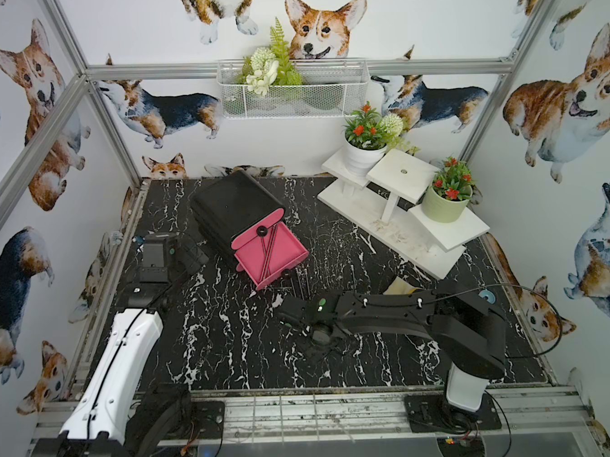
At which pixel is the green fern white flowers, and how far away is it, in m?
(263, 68), 0.811 m
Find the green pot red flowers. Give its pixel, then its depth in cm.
(446, 198), 83.3 cm
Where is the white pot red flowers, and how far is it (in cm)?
(367, 135), 92.1 cm
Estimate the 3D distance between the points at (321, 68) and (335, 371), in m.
0.786
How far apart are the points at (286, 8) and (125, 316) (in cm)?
78.2
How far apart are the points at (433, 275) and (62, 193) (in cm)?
102.0
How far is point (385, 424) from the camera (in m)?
0.751
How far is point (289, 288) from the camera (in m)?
0.963
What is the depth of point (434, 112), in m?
1.095
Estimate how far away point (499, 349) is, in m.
0.469
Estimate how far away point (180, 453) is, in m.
0.731
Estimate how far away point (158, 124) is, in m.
1.096
